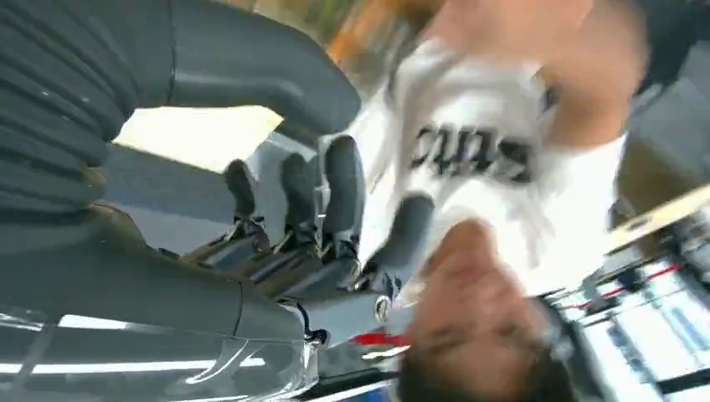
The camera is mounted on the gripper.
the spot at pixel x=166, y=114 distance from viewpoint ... 0.41 m
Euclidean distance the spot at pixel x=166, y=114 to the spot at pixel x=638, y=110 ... 2.73 m
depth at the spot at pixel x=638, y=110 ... 2.23 m
